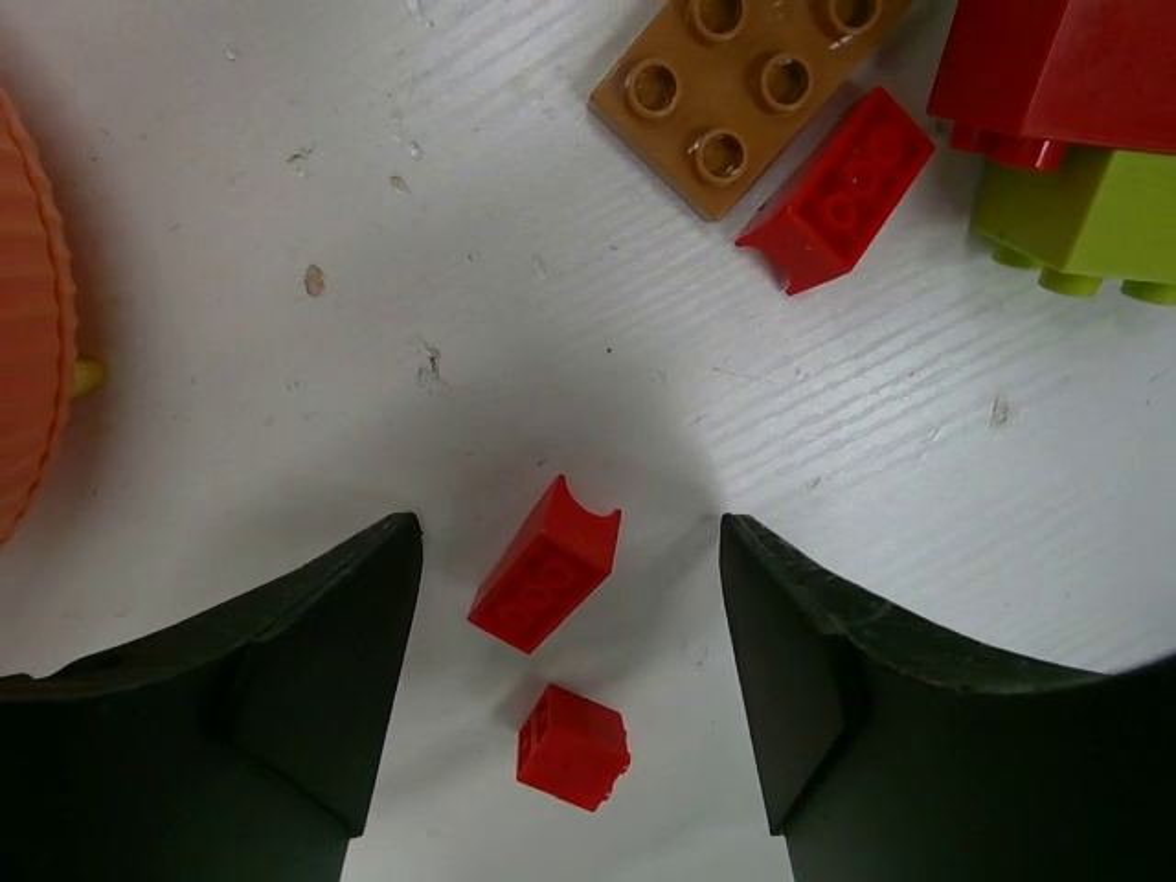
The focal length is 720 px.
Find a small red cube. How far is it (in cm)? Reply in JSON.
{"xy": [574, 746], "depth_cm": 15.3}
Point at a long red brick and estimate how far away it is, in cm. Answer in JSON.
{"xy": [542, 563], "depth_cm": 13.9}
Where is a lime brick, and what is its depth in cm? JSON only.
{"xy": [1085, 215], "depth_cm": 11.2}
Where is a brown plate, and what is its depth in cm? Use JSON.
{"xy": [745, 92], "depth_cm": 12.4}
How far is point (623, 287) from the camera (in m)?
0.14
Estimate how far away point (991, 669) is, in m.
0.07
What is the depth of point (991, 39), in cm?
11.2
